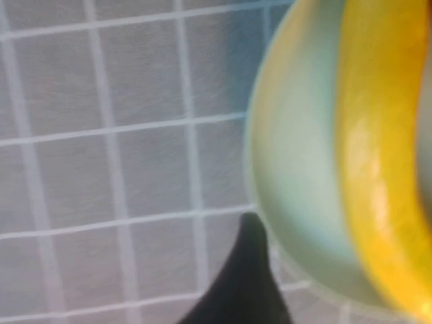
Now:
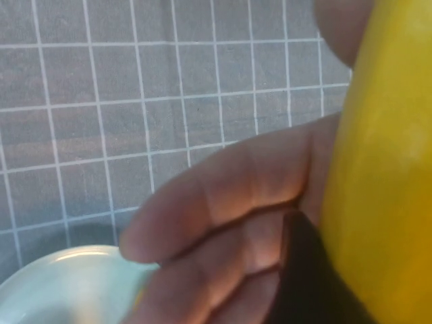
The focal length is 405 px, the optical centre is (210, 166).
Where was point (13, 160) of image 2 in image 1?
out of view
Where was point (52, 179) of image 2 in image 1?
out of view
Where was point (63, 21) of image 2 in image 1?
out of view
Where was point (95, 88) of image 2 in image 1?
out of view
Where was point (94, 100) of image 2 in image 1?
out of view
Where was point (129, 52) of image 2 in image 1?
out of view
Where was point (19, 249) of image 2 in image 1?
out of view
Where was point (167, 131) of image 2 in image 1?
out of view
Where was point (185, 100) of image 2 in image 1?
out of view
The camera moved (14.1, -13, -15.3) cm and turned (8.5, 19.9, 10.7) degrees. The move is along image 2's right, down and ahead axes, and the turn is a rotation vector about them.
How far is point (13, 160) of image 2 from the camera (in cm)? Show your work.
Match in image 1: out of view, so can't triangulate
Depth: about 34.2 cm
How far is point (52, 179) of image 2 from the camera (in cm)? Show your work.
Match in image 1: out of view, so can't triangulate
Depth: about 35.8 cm
